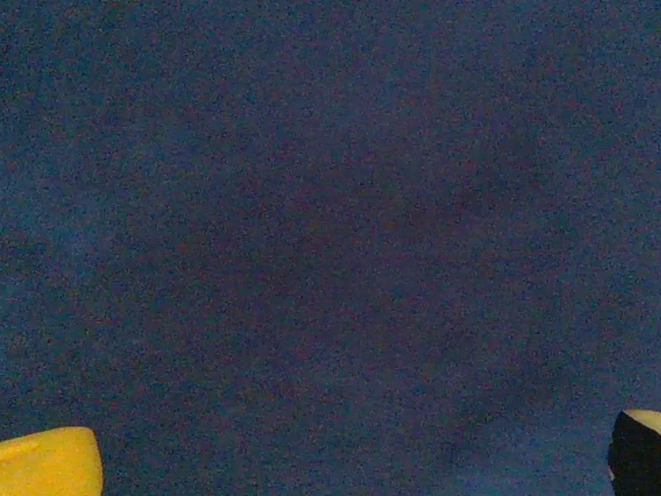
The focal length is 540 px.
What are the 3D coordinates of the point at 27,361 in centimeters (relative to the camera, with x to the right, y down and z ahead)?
(-7.7, 2.9, 13.7)

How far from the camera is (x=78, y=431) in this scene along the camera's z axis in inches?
3.58

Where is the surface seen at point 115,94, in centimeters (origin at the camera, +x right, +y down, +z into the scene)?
(-5.1, -3.6, 12.7)

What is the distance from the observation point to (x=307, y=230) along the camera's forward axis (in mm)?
143

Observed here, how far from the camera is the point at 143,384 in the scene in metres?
0.144

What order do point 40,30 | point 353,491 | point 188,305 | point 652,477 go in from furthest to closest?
point 353,491, point 188,305, point 40,30, point 652,477

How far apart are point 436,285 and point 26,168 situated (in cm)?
10.9

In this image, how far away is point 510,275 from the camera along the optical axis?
15.7cm

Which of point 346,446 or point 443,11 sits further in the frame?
point 346,446

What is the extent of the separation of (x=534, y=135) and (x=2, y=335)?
150 millimetres

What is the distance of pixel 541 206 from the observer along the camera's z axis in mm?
154

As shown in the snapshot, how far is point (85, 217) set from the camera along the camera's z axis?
132 mm

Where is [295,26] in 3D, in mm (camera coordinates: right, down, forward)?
(-9, -54, 131)

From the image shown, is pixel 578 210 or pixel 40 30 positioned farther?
pixel 578 210

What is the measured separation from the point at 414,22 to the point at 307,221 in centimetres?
5.8

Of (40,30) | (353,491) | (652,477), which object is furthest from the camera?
(353,491)

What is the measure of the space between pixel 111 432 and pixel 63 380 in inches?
0.75

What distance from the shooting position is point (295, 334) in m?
0.148

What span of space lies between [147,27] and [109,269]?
59 millimetres

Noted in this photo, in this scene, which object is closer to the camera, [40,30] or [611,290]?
[40,30]

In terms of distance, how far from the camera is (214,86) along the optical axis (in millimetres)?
131

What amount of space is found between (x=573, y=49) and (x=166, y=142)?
0.367 feet

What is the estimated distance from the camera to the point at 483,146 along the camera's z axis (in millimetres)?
146
